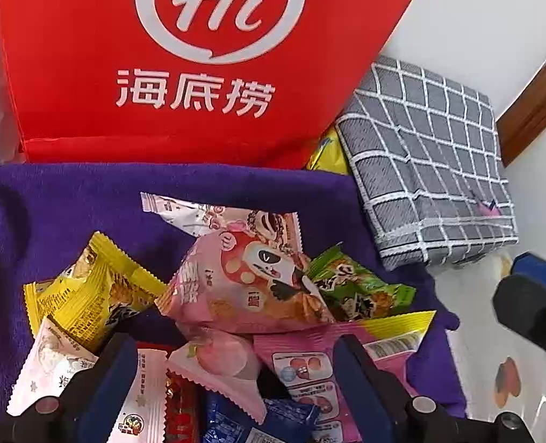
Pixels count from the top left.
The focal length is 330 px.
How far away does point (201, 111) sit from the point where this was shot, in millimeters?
200 mm

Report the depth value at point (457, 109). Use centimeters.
38.3 cm

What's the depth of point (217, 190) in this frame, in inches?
9.3 in

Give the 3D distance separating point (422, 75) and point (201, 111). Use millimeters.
302 mm

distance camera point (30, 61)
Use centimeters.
12.5 cm

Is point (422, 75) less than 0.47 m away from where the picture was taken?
Yes

